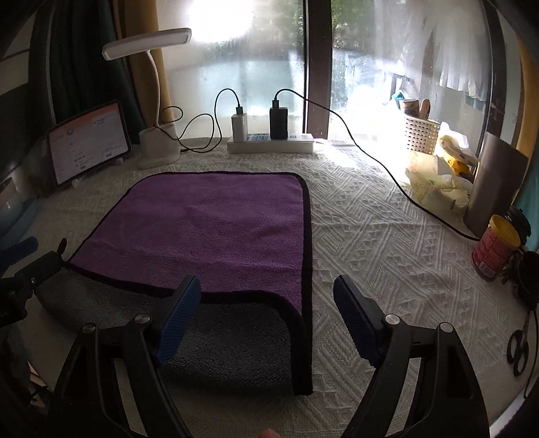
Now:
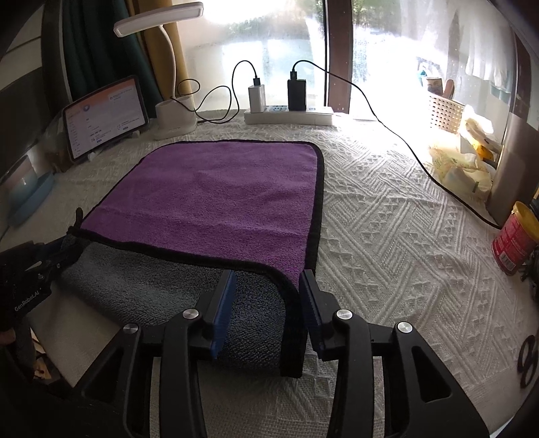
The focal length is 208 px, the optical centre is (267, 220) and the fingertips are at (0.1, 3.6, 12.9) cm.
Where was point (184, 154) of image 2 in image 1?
[171, 187]
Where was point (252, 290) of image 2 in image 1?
[256, 320]
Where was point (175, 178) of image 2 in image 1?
[165, 213]
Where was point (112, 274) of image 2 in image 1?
[115, 314]
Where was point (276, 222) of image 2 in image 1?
[270, 257]
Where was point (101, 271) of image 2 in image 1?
[103, 310]
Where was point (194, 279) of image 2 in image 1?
[201, 316]
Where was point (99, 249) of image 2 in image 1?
[95, 287]
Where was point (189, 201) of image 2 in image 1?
[183, 238]
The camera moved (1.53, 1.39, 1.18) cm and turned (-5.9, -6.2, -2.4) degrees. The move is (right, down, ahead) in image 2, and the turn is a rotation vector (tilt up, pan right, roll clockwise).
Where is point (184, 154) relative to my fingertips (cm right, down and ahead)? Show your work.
Match in image 1: (171, 187)
Lens distortion: small
With the camera's turn undone = (171, 187) rotated by (5.9, 6.2, 2.4) degrees = (197, 163)
Parallax in x = 197 - 184 = 13 px
Pixels from centre = 197 - 267 = -70 px
Depth = (focal length * move right - pixels from centre * move ahead) / parallax = (208 * 1.53 - (-70) * 1.18) / 13 = (318.24 - (-82.6)) / 13 = 400.84 / 13 = 30.8 cm
Right of the camera ~ -13.6 cm
Down from the camera ~ -10.7 cm
Offset = (right, down, depth) - fingertips = (-13.6, -10.7, 30.8) - (0.1, 3.6, 12.9) = (-13.7, -14.3, 17.9) cm
Would the fingertips close on that exact spot? no
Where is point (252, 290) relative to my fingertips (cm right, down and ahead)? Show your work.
Match in image 1: (256, 320)
Lens distortion: small
With the camera's turn undone = (256, 320) rotated by (5.9, 6.2, 2.4) degrees = (275, 295)
Parallax in x = 275 - 252 = 23 px
Pixels from centre = 275 - 267 = 8 px
Depth = (focal length * move right - pixels from centre * move ahead) / parallax = (208 * 1.53 - 8 * 1.18) / 23 = (318.24 - 9.44) / 23 = 308.8 / 23 = 13.4 cm
Right of the camera ~ -1.0 cm
Down from the camera ~ 4.7 cm
Offset = (right, down, depth) - fingertips = (-1.0, 4.7, 13.4) - (0.1, 3.6, 12.9) = (-1.1, 1.1, 0.5) cm
Would the fingertips close on that exact spot? maybe
